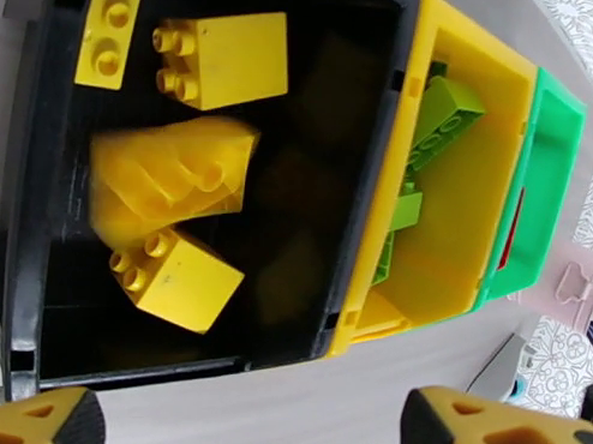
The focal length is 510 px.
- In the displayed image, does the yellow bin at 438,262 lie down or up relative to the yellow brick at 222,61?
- Down.
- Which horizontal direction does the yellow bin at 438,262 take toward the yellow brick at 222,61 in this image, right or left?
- Left.
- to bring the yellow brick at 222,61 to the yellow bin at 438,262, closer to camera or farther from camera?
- Farther.
